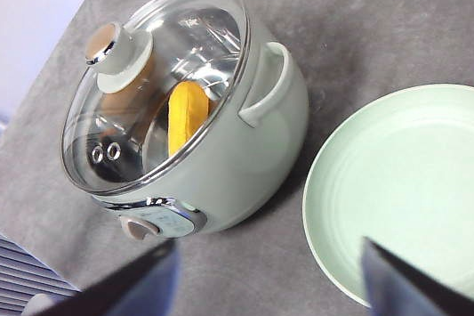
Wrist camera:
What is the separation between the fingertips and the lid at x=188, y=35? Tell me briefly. Roughly 0.371 m.
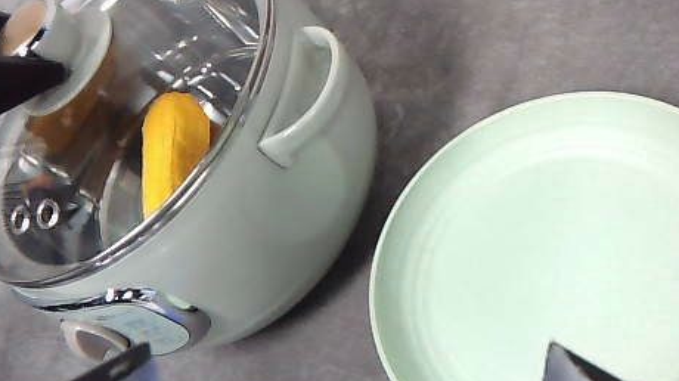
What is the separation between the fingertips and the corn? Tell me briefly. Roughly 0.336 m.
